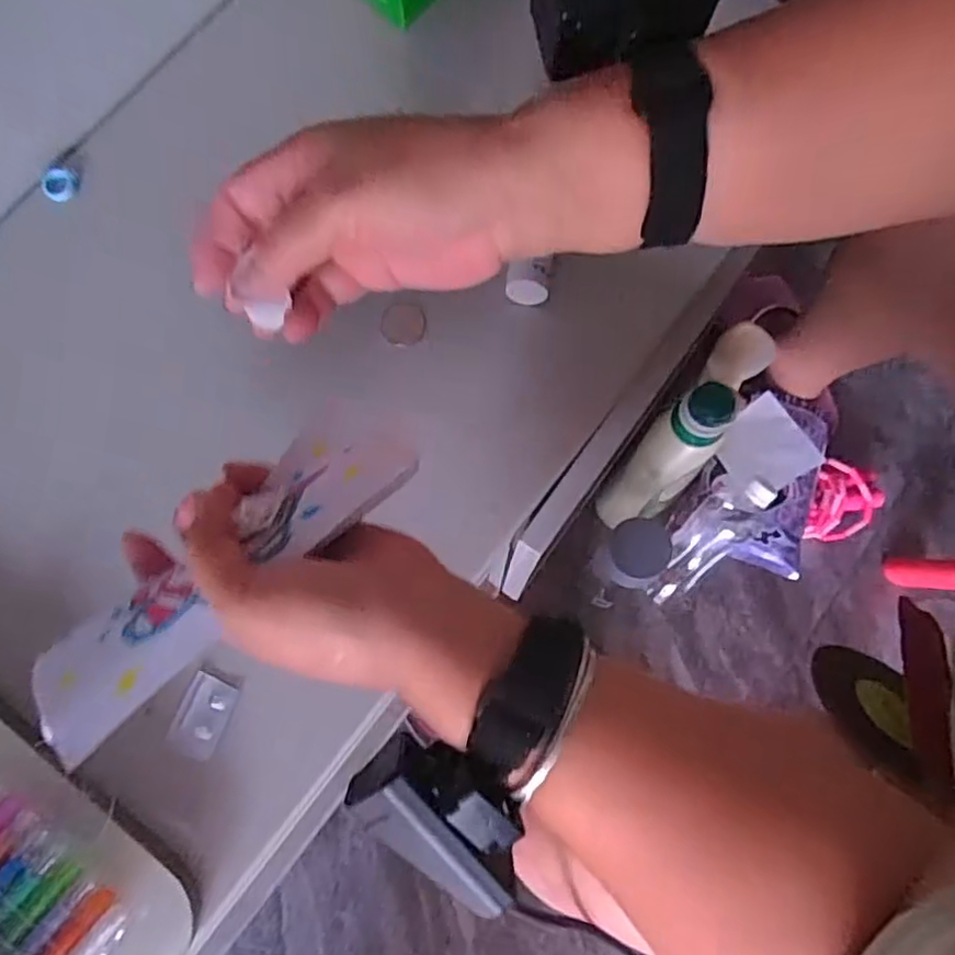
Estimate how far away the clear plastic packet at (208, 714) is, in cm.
33.8
